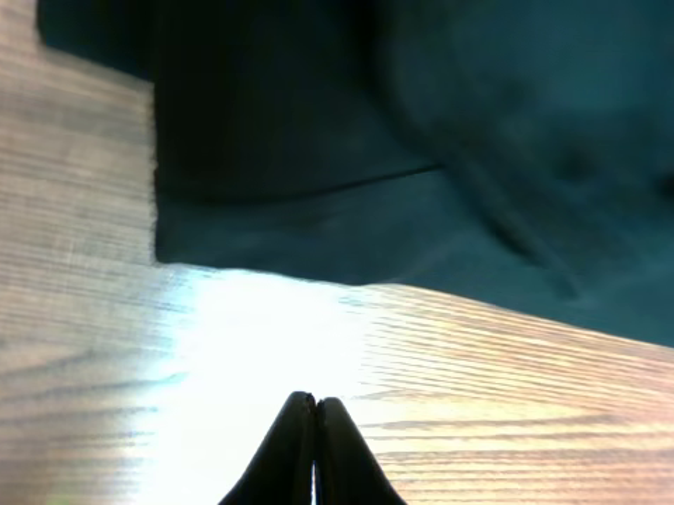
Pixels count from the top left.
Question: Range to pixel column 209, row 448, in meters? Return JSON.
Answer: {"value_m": 0.197}

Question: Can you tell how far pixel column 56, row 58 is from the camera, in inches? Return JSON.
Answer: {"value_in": 4.5}

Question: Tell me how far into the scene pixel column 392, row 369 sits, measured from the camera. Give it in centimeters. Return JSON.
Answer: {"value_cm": 18.5}

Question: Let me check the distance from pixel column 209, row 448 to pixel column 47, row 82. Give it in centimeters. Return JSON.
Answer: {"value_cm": 15.5}

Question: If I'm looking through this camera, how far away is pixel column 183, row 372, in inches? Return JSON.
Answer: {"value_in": 6.8}

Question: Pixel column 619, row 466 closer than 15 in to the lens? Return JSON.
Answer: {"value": true}

